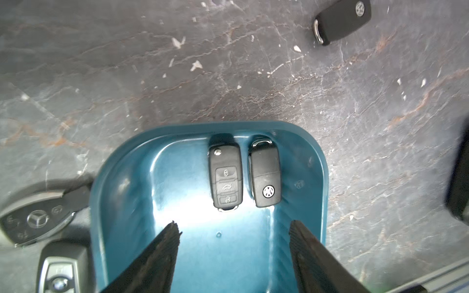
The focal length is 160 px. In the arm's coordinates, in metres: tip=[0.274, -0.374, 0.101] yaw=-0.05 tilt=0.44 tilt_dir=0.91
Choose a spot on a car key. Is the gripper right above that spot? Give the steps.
Car key: at (223, 155)
Where the gripper would land: (216, 188)
Offset right in the picture ~ 0.007 m
Offset up in the picture ~ 0.030 m
Picture right, in the arm's axes = (cos(yaw), sin(yaw)) = (cos(-0.05), sin(-0.05)) = (0.999, -0.050)
Picture up, in the arm's axes = (-sin(yaw), cos(yaw)) = (0.050, 0.999)
Move = offset right * picture right + offset up * picture up = 0.007 * (0.999, -0.050) + 0.030 * (0.050, 0.999) = (0.008, 0.030) m
Goal = tip + move = (0.274, -0.374) + (0.008, 0.030) = (0.282, -0.344) m
Distance to move = sqrt(0.008**2 + 0.030**2) = 0.031 m
Lined up (within 0.02 m)? 0.031 >= 0.02, so no
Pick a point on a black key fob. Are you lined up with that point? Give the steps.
Black key fob: at (344, 17)
Where the gripper would land: (216, 188)
Offset right in the picture ~ 0.137 m
Offset up in the picture ~ 0.160 m
Picture right, in the arm's axes = (cos(yaw), sin(yaw)) = (cos(-0.05), sin(-0.05)) = (0.999, -0.050)
Picture up, in the arm's axes = (-sin(yaw), cos(yaw)) = (0.050, 0.999)
Move = offset right * picture right + offset up * picture up = 0.137 * (0.999, -0.050) + 0.160 * (0.050, 0.999) = (0.145, 0.153) m
Goal = tip + move = (0.274, -0.374) + (0.145, 0.153) = (0.419, -0.221) m
Distance to move = sqrt(0.145**2 + 0.153**2) = 0.211 m
Lined up (within 0.02 m)? 0.211 >= 0.02, so no
